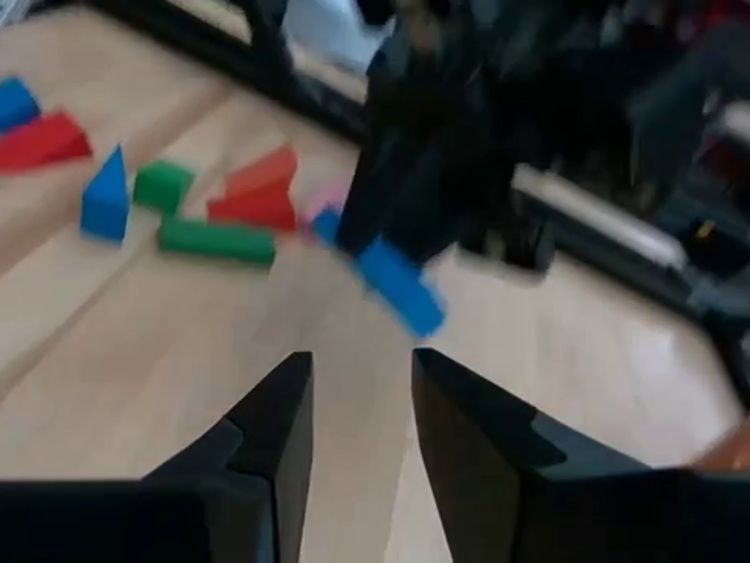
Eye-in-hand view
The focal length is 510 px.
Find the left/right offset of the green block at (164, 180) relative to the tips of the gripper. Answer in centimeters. left: 10.4 centimeters
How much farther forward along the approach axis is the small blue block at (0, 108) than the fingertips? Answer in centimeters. about 25.0 centimeters
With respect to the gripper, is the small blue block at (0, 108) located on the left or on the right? left
